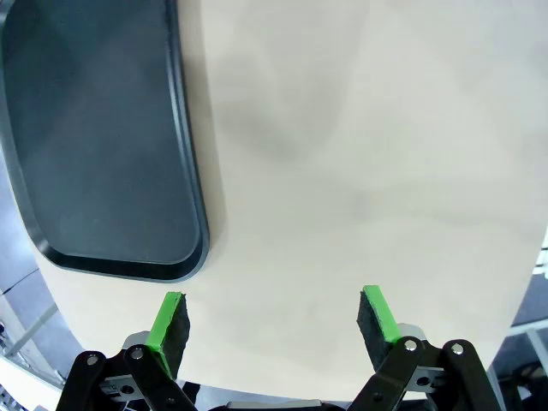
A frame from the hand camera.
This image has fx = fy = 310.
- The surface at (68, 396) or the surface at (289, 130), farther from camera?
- the surface at (289, 130)
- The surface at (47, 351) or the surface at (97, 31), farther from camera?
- the surface at (47, 351)
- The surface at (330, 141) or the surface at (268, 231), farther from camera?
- the surface at (268, 231)
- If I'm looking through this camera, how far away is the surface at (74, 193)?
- about 27.6cm
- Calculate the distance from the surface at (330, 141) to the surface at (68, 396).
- about 20.6cm
